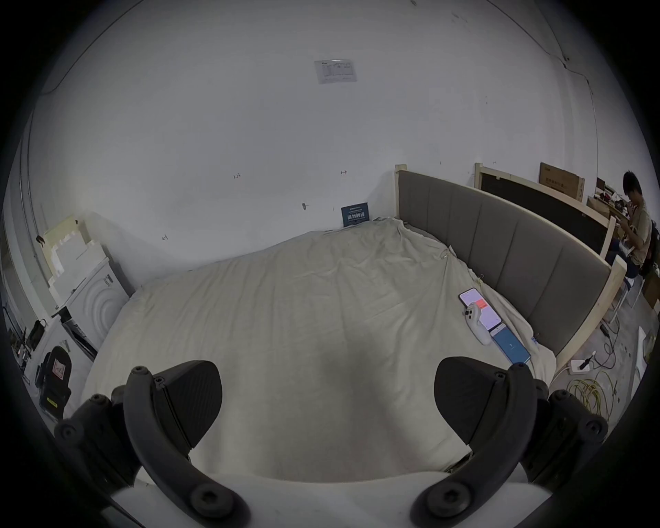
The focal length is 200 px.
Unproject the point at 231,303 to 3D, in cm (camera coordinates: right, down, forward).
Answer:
(-41.1, 16.3, 73.9)

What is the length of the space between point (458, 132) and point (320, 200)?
118.9cm

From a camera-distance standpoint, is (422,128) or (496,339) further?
(422,128)

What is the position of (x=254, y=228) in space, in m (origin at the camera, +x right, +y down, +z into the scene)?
(-0.471, -0.222, 1.142)

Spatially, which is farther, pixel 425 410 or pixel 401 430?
pixel 425 410

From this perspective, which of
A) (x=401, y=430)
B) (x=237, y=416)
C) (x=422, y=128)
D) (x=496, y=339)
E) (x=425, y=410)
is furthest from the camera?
(x=422, y=128)

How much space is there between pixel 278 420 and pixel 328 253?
74.0cm

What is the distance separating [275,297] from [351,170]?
2.782 ft

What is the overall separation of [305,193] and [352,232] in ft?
1.185

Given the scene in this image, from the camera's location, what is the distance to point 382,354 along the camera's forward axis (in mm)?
475

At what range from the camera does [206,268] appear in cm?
106.4

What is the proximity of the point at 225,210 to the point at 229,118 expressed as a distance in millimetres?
551

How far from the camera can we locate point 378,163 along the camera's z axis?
1090 mm

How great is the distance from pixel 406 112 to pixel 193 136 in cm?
129.3

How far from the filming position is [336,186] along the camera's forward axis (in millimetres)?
1121

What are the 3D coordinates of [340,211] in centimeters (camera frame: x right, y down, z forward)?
(6.6, -33.4, 121.1)

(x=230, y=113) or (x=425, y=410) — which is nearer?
(x=425, y=410)

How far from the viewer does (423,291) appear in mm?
615

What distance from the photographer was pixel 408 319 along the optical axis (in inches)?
21.40

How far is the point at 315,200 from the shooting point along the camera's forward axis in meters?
1.139

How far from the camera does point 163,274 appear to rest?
1123 mm

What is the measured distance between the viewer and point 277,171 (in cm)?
100.5

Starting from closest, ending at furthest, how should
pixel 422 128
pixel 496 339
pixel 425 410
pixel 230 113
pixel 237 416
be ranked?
1. pixel 425 410
2. pixel 237 416
3. pixel 496 339
4. pixel 230 113
5. pixel 422 128
